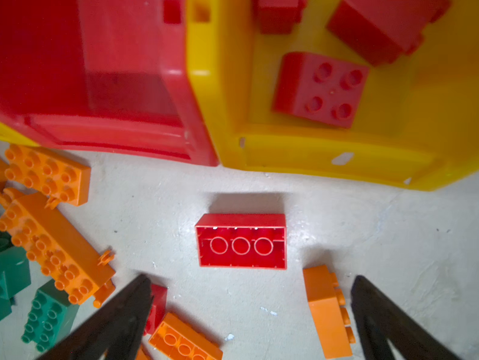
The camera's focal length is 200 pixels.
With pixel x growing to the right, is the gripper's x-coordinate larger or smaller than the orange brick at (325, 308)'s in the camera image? Smaller.
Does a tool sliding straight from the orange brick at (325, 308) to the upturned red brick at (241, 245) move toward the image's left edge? Yes.
